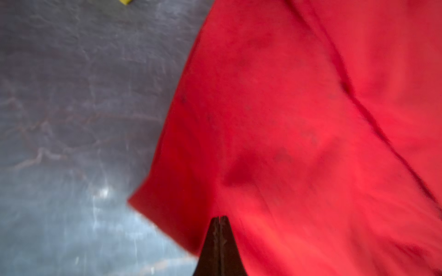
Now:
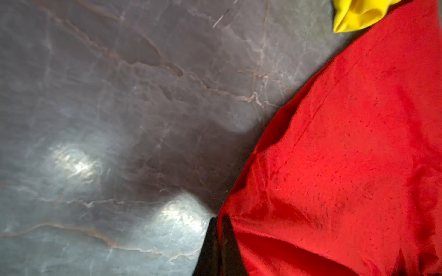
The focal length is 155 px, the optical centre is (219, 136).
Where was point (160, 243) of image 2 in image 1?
out of view
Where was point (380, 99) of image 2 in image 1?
[272, 49]
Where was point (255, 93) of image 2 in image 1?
[42, 149]
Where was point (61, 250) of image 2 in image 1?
out of view
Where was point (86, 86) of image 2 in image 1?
out of view
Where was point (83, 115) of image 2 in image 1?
out of view
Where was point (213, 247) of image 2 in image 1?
on the gripper
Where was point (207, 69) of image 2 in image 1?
out of view
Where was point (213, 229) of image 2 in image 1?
on the gripper
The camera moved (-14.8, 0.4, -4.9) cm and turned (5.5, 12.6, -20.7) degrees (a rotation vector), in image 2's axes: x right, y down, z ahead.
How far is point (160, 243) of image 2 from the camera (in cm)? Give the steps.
Match in image 1: out of view, so can't triangulate
Depth ≈ 10.9 cm
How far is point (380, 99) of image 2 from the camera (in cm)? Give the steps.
Match in image 1: (272, 49)
Lens distortion: small, but non-square pixels can throw off triangulation
Depth ≈ 17.0 cm
